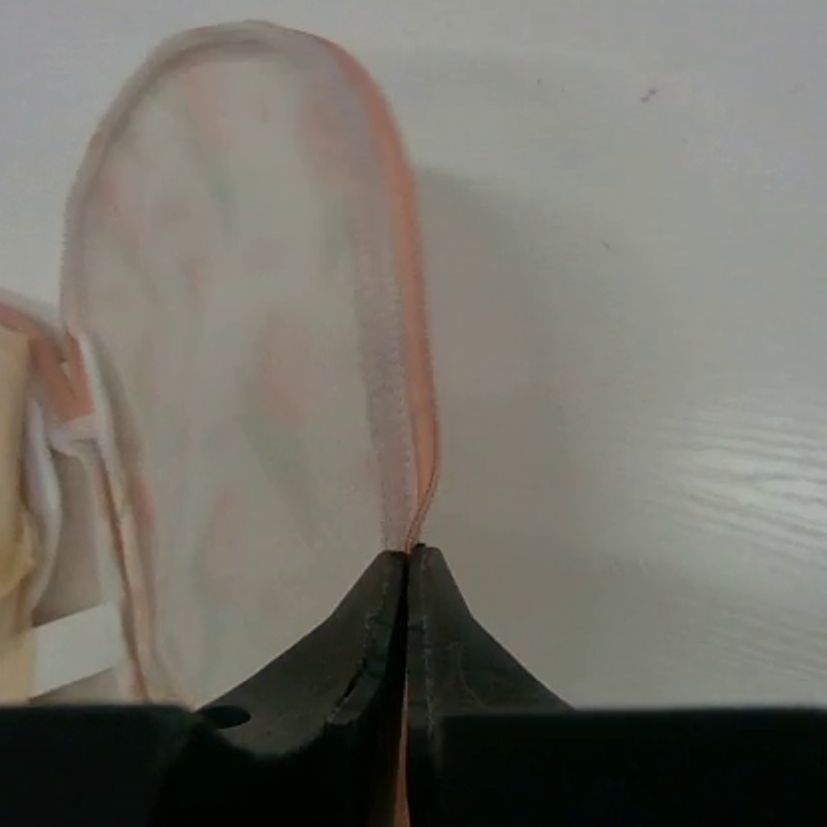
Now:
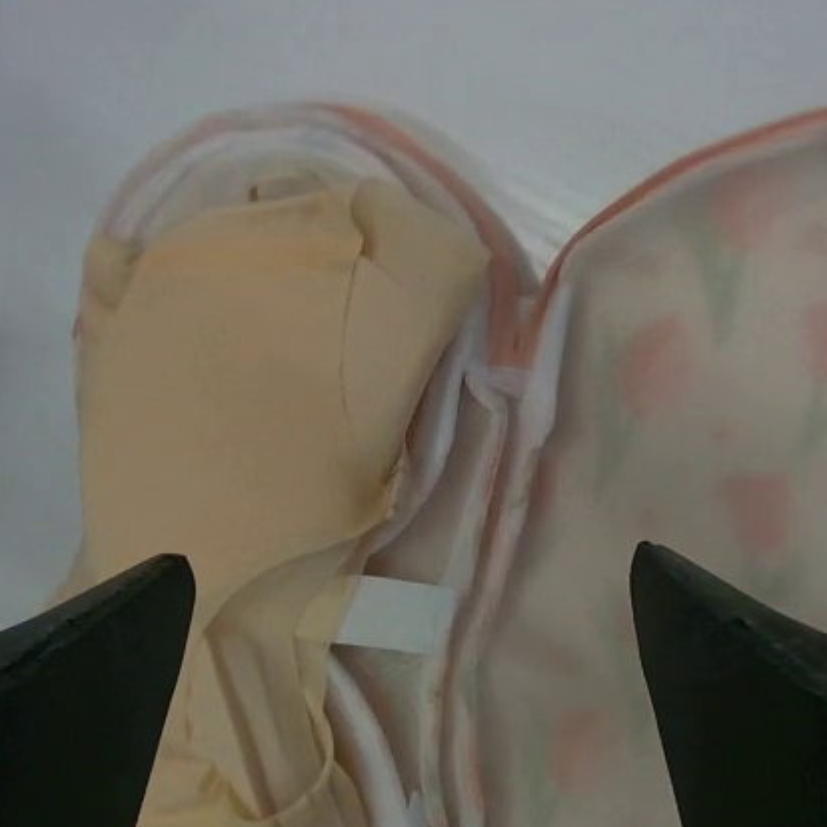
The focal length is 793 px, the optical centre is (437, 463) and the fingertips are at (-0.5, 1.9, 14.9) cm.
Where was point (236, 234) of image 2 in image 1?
out of view
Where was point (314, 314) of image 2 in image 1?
out of view
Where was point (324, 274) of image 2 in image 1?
out of view
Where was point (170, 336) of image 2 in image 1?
out of view
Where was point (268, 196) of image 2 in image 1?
out of view
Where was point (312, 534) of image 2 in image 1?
out of view
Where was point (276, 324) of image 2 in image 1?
out of view
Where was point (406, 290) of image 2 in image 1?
out of view
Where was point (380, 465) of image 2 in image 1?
[6, 529]
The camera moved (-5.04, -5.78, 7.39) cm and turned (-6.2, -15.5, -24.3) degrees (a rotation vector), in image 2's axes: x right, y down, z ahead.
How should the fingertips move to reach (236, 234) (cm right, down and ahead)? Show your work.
In image 1: out of view, so can't triangulate
Depth by eye ~ 26.1 cm
Right of the camera = (x - centre x) * depth / focal length = (236 - 437) * 26.1 / 793 = -6.6 cm
Down from the camera = (y - centre y) * depth / focal length = (234 - 463) * 26.1 / 793 = -7.5 cm
From the fingertips = (right, down, depth) - fingertips = (-6.6, -7.5, 26.1) - (-0.5, 1.9, 14.9) = (-6.1, -9.4, 11.2) cm
Would the fingertips close on that exact spot? no
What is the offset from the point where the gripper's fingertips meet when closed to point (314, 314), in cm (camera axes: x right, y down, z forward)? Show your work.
In image 1: out of view, so can't triangulate
Depth by eye ~ 24.0 cm
Right of the camera = (x - centre x) * depth / focal length = (314 - 437) * 24.0 / 793 = -3.7 cm
Down from the camera = (y - centre y) * depth / focal length = (314 - 463) * 24.0 / 793 = -4.5 cm
From the fingertips = (right, down, depth) - fingertips = (-3.7, -4.5, 24.0) - (-0.5, 1.9, 14.9) = (-3.2, -6.4, 9.1) cm
Would the fingertips close on that exact spot? no
